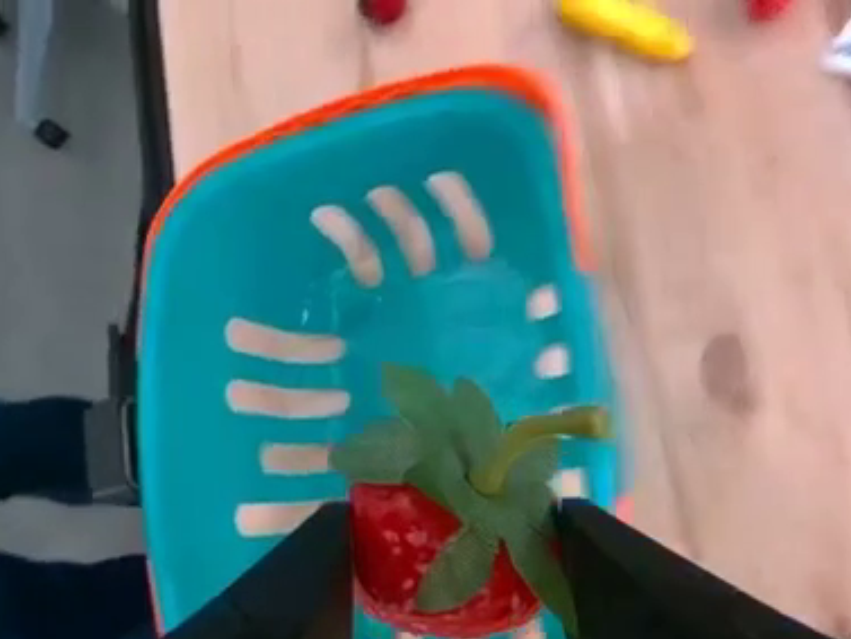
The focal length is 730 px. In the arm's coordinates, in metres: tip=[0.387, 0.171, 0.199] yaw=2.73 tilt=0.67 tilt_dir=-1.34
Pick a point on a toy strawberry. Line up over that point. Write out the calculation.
Toy strawberry: at (443, 540)
Going straight down, the gripper lands at: (465, 532)
Error right in the picture ≈ 0.000 m
Error up in the picture ≈ -0.001 m
Picture right, in the arm's axes = (cos(yaw), sin(yaw)) = (cos(2.73), sin(2.73)) = (-0.916, 0.400)
Picture up, in the arm's axes = (-sin(yaw), cos(yaw)) = (-0.400, -0.916)
Move = error right × picture right + error up × picture up = 0.000 × (-0.916, 0.400) + (-0.001) × (-0.400, -0.916) = (0.000, 0.001) m
New position = tip + move = (0.387, 0.171) + (0.000, 0.001) = (0.387, 0.172) m
Length of the move = √(0.000² + 0.001²) = 0.001 m
Lined up to begin with (within 0.02 m)? 0.001 < 0.02, so yes
